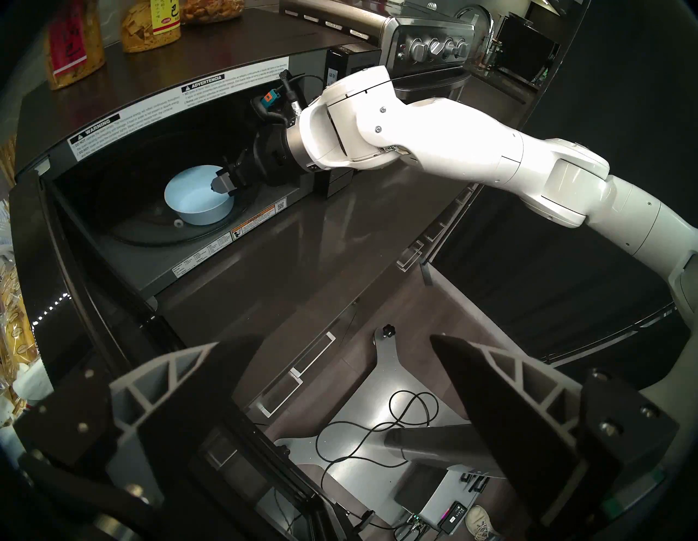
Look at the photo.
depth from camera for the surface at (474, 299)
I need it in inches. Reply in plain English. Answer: The estimated depth of the surface at (474, 299) from the camera is 57.6 inches.
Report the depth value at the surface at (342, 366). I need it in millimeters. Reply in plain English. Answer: The estimated depth of the surface at (342, 366) from the camera is 1230 millimeters.
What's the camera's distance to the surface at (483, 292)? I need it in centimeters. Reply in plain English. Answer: In this image, the depth of the surface at (483, 292) is roughly 138.4 centimeters.
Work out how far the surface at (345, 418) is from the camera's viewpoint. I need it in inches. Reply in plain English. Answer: Seen from the camera, the surface at (345, 418) lies at a depth of 41.5 inches.
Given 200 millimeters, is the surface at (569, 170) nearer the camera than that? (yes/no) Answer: no
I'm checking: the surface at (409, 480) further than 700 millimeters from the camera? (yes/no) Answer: yes
